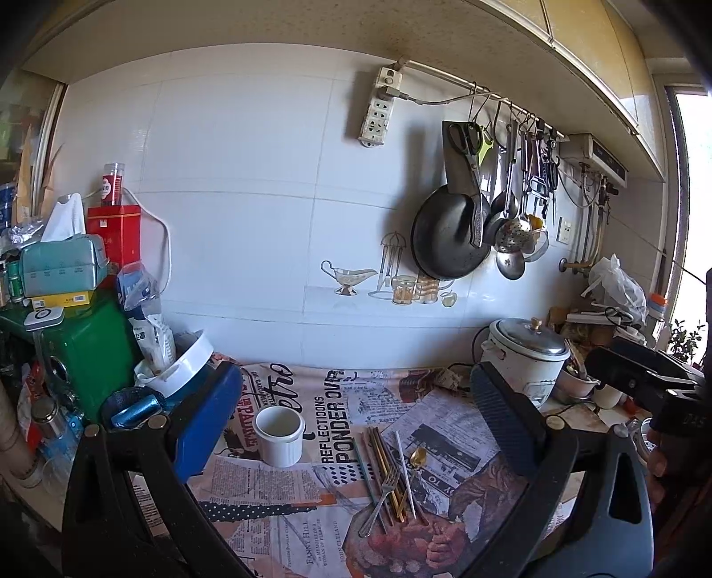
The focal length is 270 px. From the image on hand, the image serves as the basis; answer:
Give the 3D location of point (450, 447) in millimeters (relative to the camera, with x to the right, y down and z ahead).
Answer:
(205, 352, 497)

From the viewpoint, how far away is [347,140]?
53.5cm

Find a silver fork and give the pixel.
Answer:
(381, 500)

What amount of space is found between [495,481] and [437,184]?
67.6 cm

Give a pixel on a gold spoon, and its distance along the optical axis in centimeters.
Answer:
(417,458), 46.2 centimeters

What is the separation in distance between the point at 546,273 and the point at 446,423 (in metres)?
0.596

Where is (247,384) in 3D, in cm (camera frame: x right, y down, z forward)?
(-27.5, 24.7, 61.9)

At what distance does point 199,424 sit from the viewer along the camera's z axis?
7.3 centimetres

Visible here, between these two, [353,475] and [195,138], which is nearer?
[353,475]

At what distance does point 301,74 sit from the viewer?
1.529 feet

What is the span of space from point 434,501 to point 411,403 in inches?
11.85

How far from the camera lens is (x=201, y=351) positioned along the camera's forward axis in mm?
466

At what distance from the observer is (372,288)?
2.126 ft

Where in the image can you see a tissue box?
[62,266]

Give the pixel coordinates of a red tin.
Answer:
(114,231)

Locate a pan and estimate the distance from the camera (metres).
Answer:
(450,235), 0.567 metres

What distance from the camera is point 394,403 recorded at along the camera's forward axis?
2.105 ft

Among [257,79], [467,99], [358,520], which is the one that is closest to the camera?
[358,520]

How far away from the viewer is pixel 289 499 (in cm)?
34.1

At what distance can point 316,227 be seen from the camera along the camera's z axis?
0.581 metres

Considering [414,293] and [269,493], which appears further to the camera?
[414,293]

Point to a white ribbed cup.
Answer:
[281, 435]

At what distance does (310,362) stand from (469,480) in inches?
18.56
